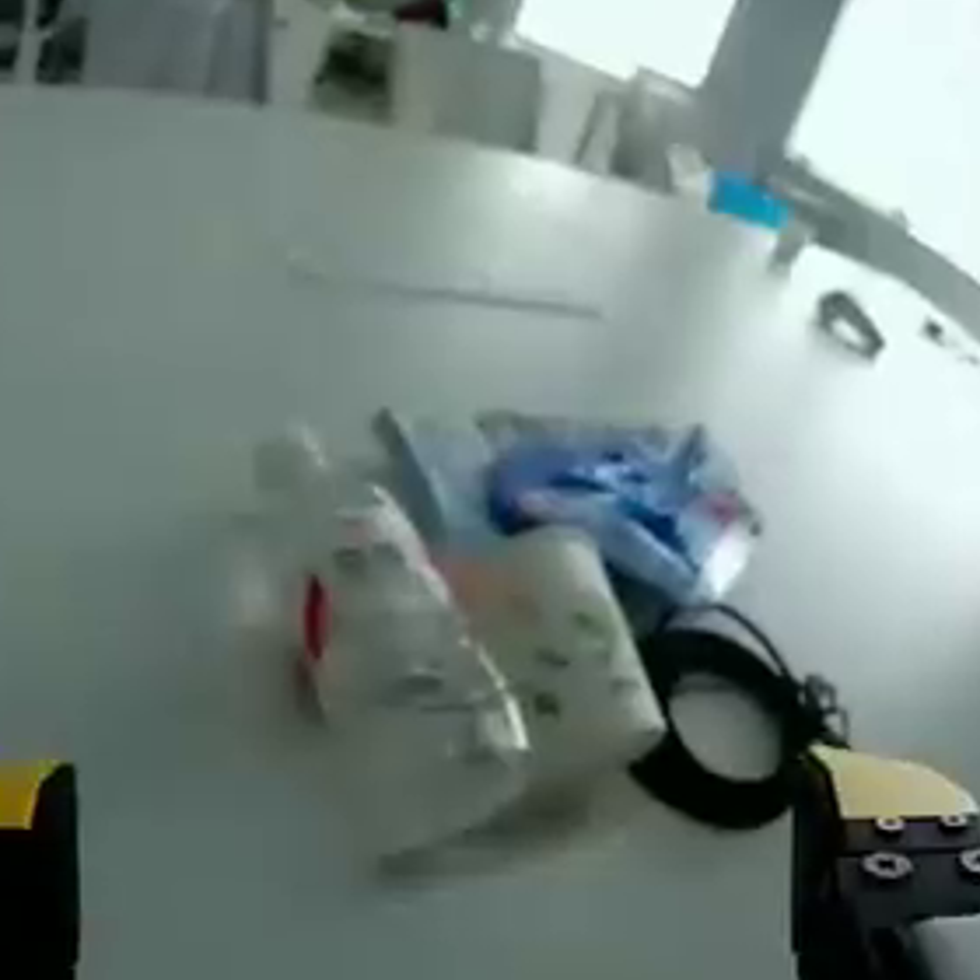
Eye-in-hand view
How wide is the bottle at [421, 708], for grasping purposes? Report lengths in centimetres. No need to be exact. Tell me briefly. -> Approximately 5 cm.
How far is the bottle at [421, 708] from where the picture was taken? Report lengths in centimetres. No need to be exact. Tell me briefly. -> 23 cm.
